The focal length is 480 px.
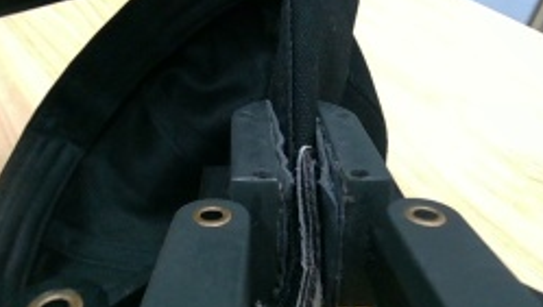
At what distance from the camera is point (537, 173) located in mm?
325

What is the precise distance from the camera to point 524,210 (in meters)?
0.301

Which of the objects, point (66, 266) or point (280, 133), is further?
point (66, 266)

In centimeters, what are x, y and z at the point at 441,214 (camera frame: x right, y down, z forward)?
(2.5, 0.9, 7.1)

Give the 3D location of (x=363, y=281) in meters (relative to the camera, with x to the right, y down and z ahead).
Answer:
(0.015, 0.021, 0.081)

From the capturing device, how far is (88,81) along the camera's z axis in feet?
0.728

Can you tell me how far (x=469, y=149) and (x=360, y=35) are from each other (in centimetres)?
15.2

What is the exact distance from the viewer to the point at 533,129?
1.176 feet

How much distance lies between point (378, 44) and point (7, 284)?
33.8 centimetres

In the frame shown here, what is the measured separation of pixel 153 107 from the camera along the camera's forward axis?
0.746 ft

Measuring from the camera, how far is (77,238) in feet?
0.724

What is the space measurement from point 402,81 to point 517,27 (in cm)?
17.6

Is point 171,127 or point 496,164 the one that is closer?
point 171,127

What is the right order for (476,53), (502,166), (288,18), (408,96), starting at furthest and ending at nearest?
1. (476,53)
2. (408,96)
3. (502,166)
4. (288,18)

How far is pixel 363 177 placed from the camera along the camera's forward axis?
0.253 feet

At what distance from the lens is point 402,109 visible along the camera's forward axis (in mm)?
359

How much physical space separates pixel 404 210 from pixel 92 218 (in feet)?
0.620

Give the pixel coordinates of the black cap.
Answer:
(223,112)
